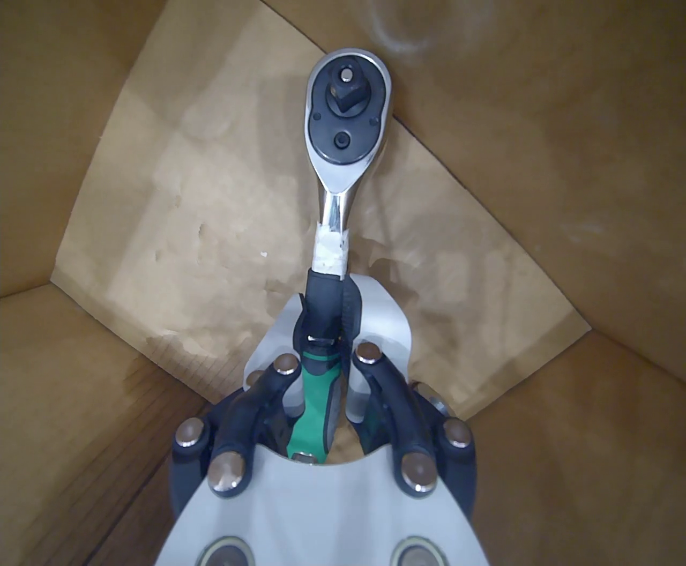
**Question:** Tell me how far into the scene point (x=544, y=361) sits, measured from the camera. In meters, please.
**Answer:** Approx. 0.161 m.

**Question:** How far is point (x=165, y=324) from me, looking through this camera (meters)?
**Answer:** Approx. 0.178 m.

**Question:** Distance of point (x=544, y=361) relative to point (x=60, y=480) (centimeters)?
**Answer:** Approx. 28.3 cm.

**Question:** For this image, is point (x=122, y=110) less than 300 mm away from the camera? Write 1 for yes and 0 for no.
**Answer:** 1

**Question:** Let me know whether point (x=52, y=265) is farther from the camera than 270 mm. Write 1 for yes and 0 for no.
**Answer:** 0

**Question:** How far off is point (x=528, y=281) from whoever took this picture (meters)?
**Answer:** Approx. 0.148 m.

